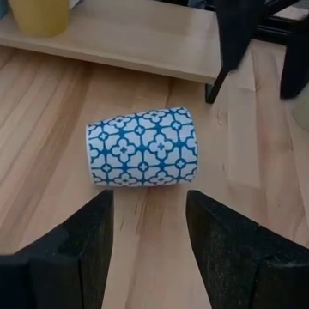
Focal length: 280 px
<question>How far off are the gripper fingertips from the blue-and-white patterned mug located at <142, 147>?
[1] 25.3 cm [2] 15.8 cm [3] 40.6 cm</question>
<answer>2</answer>
